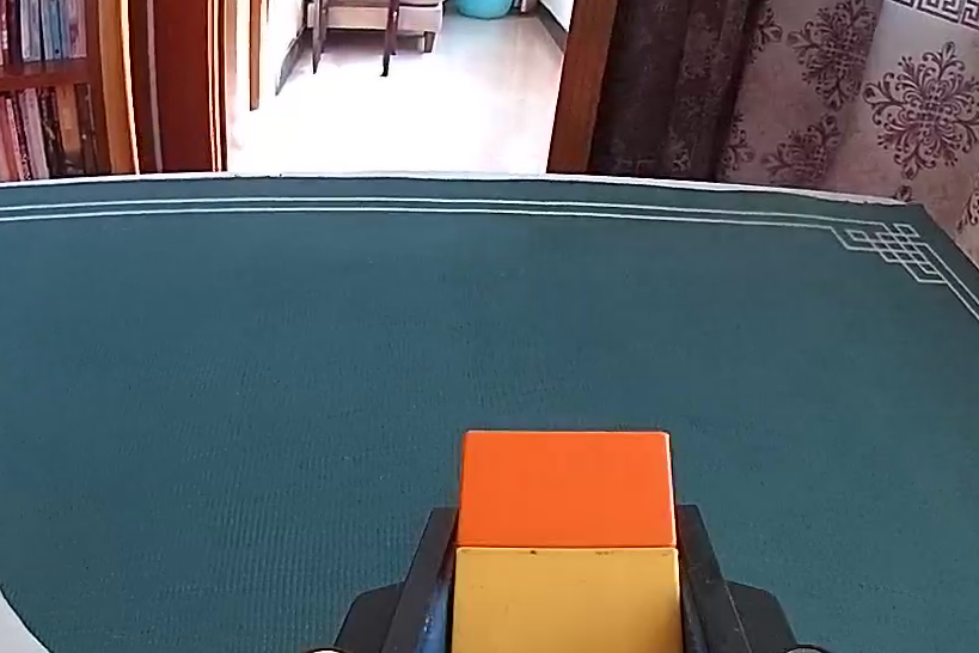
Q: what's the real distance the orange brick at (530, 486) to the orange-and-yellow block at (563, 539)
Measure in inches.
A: About 0.4 inches.
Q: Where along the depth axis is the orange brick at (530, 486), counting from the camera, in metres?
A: About 0.107 metres.
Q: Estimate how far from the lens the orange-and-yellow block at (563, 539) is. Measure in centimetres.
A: About 10.2 centimetres.
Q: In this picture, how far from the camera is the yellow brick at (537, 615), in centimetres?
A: About 9.6 centimetres.
